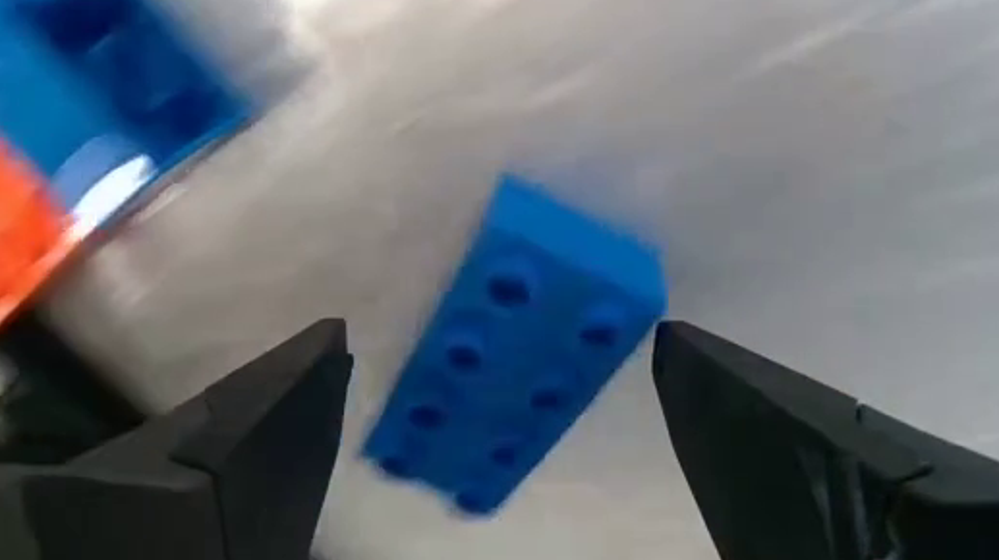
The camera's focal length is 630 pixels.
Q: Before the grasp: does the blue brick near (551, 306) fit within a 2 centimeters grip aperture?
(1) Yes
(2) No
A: 2
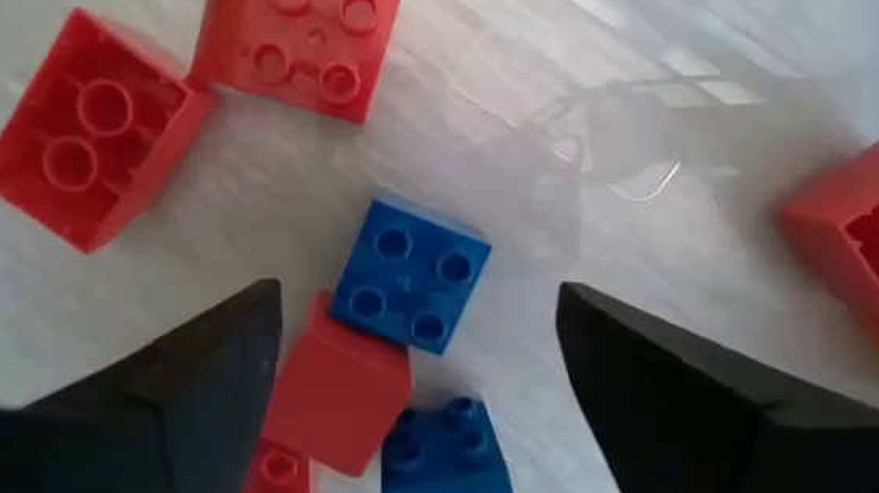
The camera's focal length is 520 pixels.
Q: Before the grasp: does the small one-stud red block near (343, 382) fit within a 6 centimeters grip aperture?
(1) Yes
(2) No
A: 1
